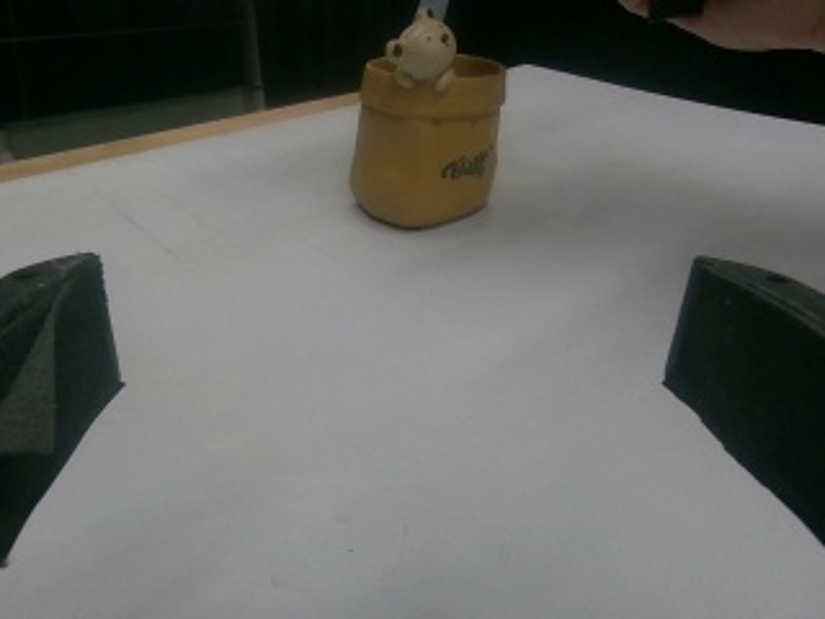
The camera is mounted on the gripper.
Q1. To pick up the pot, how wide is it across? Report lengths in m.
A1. Just about 0.076 meters.

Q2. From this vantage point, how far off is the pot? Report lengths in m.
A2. About 0.277 meters.

